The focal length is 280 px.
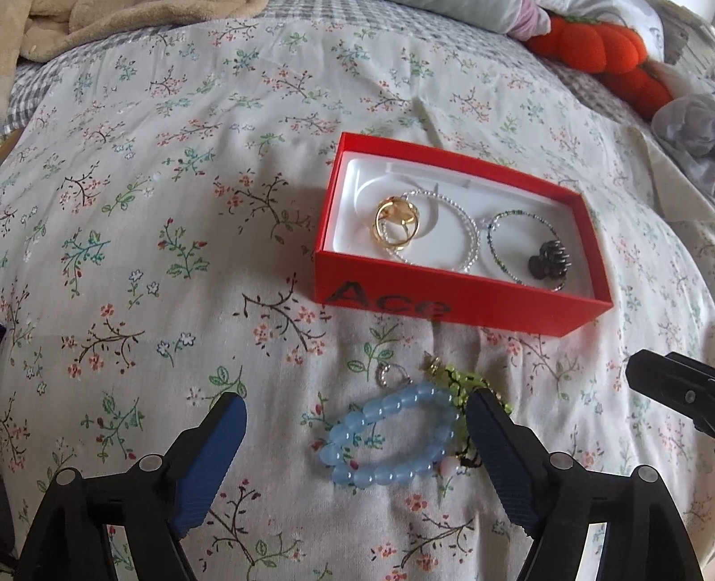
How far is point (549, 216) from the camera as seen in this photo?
0.651ft

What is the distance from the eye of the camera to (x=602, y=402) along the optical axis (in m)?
0.189

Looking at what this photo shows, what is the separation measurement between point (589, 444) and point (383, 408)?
15.4 cm

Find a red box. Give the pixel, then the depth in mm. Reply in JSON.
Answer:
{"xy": [452, 308], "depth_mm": 185}

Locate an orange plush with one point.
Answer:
[599,48]

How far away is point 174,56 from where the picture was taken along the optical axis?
0.939 ft

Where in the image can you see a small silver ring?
[383, 372]

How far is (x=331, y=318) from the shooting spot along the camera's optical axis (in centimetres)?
19.5

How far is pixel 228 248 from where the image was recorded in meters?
0.197

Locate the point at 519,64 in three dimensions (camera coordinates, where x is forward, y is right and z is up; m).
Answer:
(0.384, 0.265, 0.387)

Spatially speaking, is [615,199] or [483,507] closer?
[483,507]

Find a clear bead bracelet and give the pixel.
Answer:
[464, 241]

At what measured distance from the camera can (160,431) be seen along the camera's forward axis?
0.468 ft

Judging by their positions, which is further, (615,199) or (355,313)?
(615,199)

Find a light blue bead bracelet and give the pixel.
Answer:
(380, 473)

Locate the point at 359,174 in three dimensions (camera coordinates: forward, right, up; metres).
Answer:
(0.197, 0.001, 0.080)

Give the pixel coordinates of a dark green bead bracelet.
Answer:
(496, 254)

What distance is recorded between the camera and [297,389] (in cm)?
17.2

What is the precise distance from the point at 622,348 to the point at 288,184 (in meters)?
0.307

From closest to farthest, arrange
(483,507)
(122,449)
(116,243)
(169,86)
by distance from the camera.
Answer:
1. (122,449)
2. (483,507)
3. (116,243)
4. (169,86)

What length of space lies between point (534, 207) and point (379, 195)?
0.361ft

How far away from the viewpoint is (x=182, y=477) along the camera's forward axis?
2.44 inches
